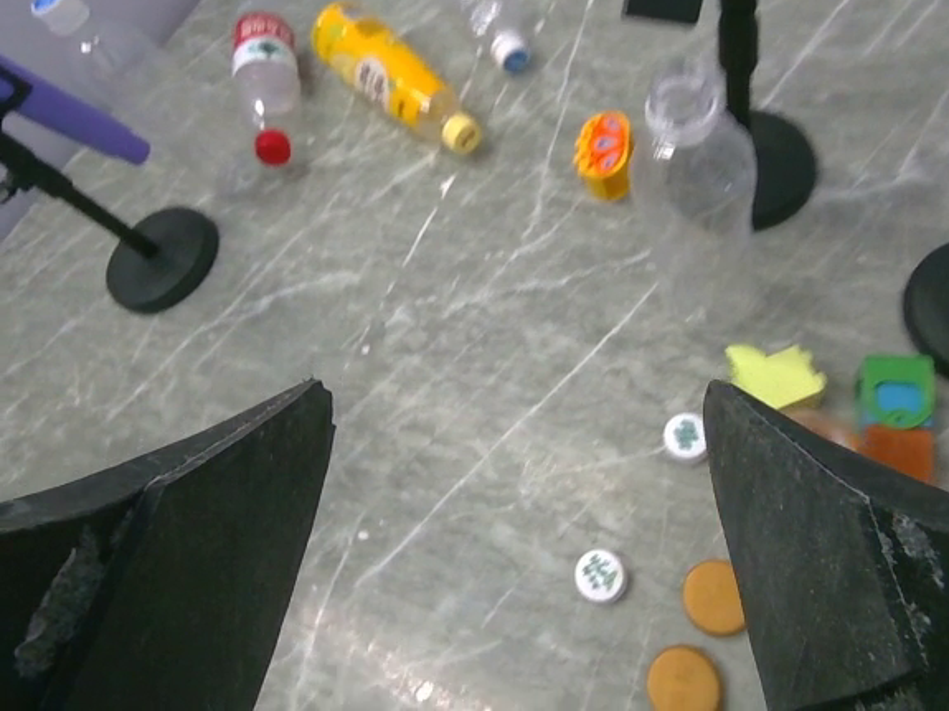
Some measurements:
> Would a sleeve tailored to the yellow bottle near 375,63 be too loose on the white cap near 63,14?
Yes.
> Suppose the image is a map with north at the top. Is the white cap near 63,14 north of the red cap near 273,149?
Yes.
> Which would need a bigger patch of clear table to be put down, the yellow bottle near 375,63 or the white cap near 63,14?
The yellow bottle.
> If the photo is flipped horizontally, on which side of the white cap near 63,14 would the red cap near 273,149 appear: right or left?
Left.
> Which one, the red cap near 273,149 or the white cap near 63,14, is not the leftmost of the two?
The red cap.
